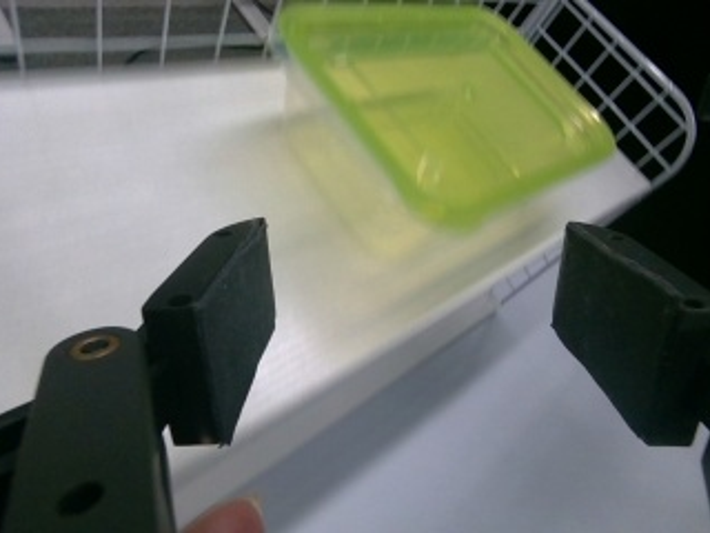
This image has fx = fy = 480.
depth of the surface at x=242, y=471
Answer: 30.8 cm
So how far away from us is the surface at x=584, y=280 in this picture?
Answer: 9.8 cm
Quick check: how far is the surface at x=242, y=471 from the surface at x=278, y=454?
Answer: 2.5 cm
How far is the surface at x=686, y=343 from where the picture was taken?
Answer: 7.4 cm
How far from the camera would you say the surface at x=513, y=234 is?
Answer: 24.9 cm
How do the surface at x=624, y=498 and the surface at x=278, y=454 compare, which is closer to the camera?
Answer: the surface at x=278, y=454
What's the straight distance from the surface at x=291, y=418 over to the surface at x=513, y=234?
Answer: 19.8 cm
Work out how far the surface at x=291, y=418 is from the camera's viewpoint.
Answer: 33.7 cm
